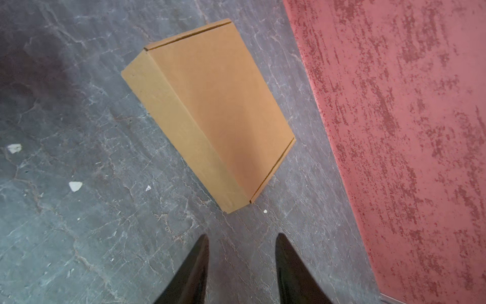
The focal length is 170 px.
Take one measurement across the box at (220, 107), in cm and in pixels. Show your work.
Actual size ≈ 16.4 cm
Opposite edges: (172, 144), (262, 77)
Size in the image = √((262 − 172)² + (144 − 77)²) = 112 px
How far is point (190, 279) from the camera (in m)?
0.065
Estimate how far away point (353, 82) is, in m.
0.395
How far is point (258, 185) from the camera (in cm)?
23.2
